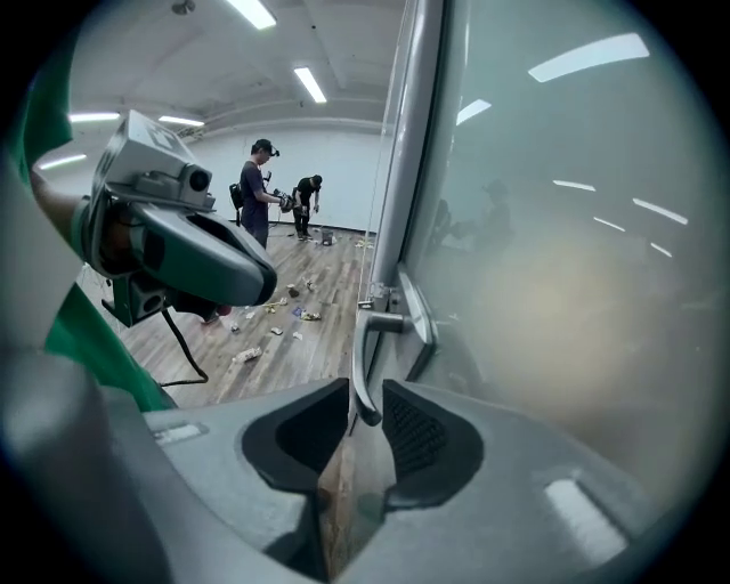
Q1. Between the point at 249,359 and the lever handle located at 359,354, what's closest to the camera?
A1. lever handle located at 359,354

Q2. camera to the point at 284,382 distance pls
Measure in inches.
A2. 40

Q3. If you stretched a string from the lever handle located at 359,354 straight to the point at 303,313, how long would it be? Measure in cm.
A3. 164

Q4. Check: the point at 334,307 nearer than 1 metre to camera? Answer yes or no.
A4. No.

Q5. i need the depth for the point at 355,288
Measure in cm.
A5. 219

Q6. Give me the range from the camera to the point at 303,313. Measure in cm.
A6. 166

